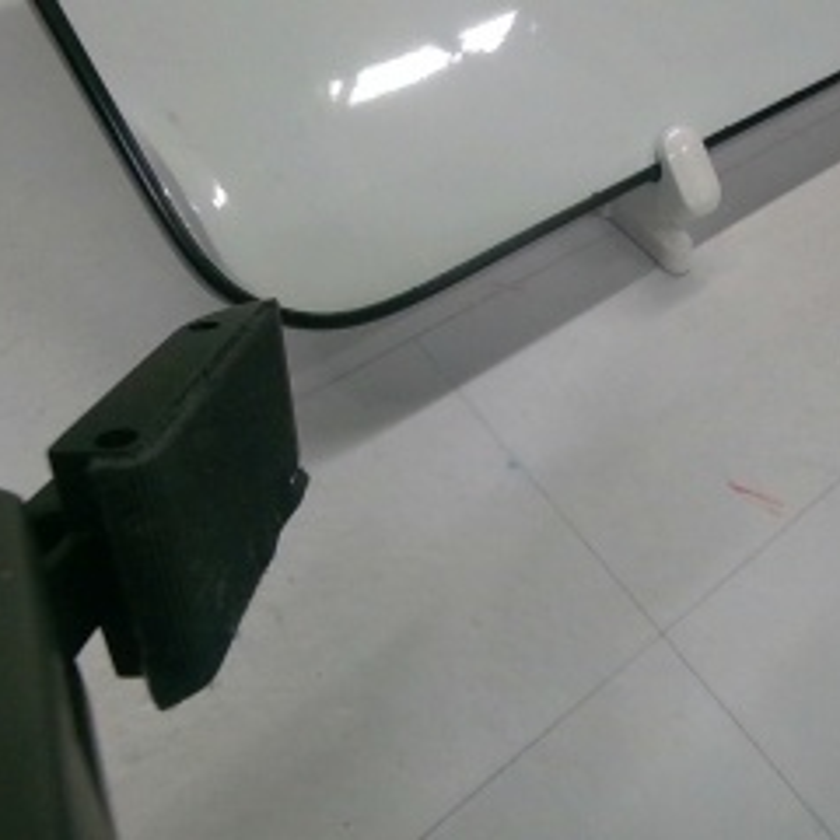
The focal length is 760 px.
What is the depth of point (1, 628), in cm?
5.8
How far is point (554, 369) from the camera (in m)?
0.192
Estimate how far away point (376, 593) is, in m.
0.157
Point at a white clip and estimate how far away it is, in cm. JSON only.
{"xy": [652, 215], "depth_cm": 20.4}
